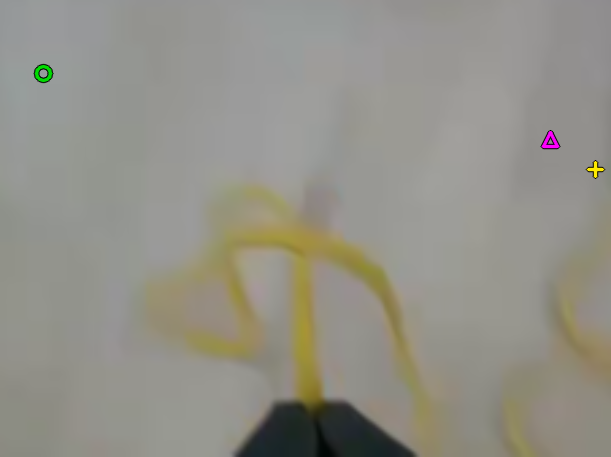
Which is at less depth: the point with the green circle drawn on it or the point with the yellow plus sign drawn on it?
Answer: the point with the yellow plus sign drawn on it
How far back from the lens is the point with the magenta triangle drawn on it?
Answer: approximately 19.1cm
